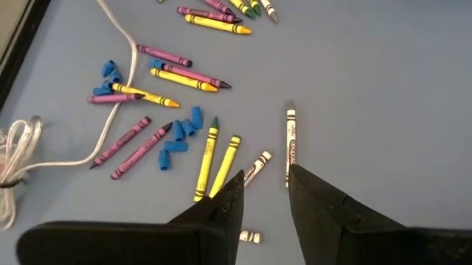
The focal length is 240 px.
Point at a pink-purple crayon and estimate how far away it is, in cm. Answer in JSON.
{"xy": [138, 154], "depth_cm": 26.7}
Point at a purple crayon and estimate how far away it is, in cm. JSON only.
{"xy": [144, 48], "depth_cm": 30.6}
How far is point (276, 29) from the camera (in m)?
0.279
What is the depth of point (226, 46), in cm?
28.8
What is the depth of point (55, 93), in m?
0.329
